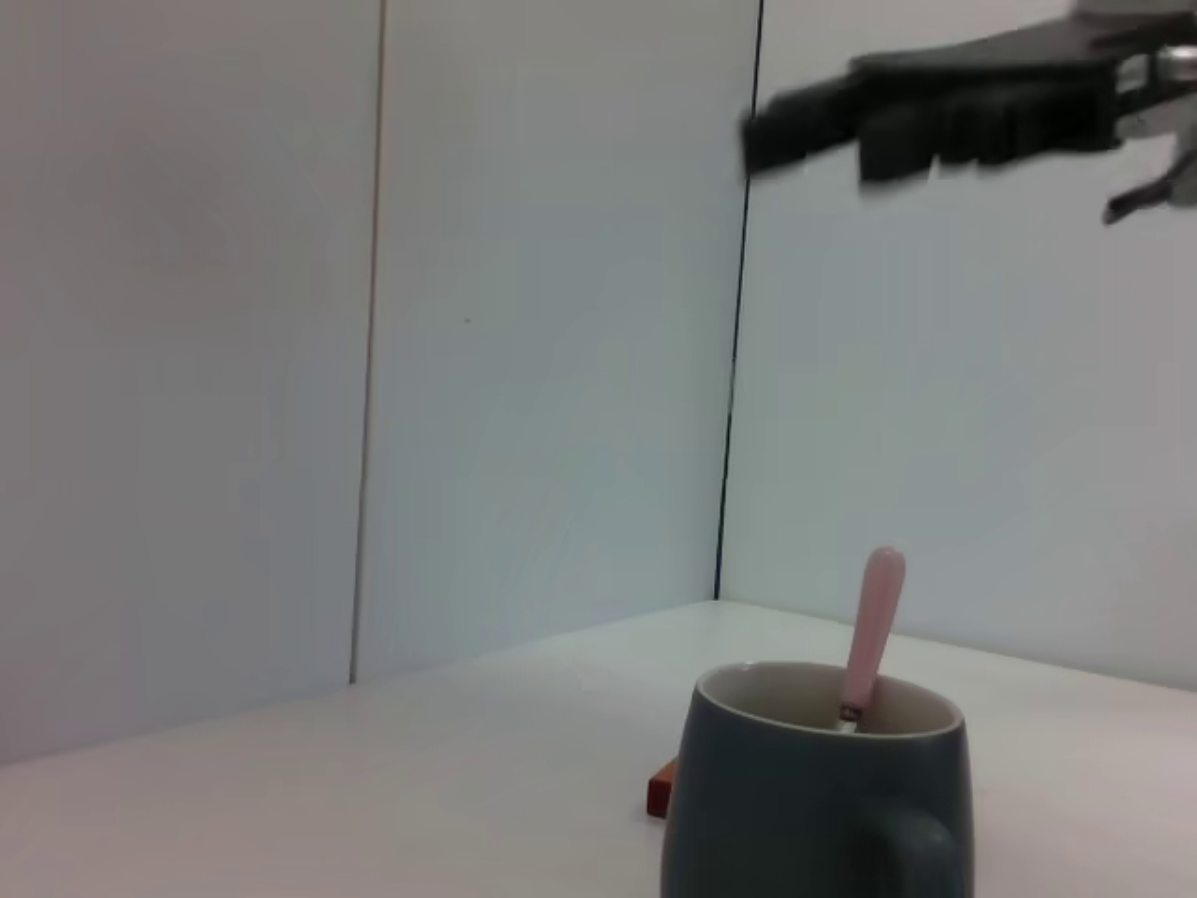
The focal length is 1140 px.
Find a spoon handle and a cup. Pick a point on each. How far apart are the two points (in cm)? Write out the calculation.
Spoon handle: pixel (874, 627), depth ≈ 36.2 cm
Cup: pixel (808, 796), depth ≈ 29.9 cm
Offset across the image ≈ 4.8 cm
Depth offset = 36.2 − 29.9 = 6.3 cm
Total distance = √(offset across the image² + depth offset²) = √(4.8² + 6.3²) = 7.9 cm
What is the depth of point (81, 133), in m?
0.488
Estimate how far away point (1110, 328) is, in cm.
78.8
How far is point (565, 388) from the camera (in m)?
0.771
